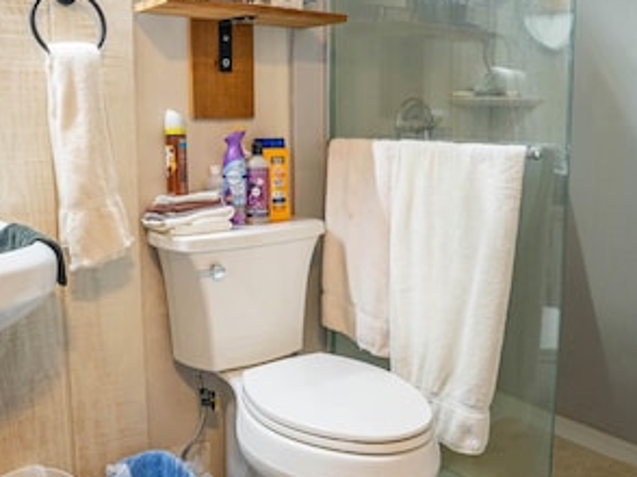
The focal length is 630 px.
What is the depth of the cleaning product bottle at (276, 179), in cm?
161.6
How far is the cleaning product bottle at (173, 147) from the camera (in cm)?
153.9
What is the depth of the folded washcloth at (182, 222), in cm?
146.6
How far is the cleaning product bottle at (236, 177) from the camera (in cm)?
155.6
